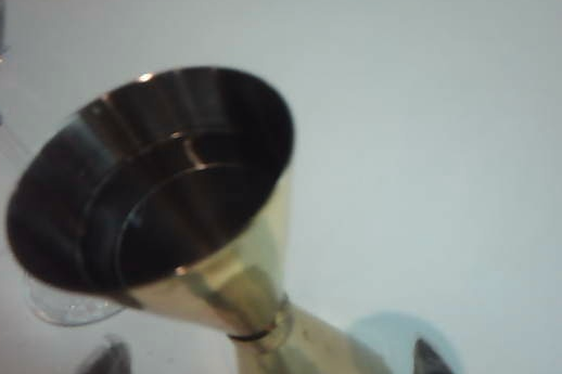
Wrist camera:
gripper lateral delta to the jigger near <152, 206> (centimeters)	left 2.1
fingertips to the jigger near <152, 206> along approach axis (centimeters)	0.9
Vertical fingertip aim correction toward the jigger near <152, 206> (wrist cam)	up
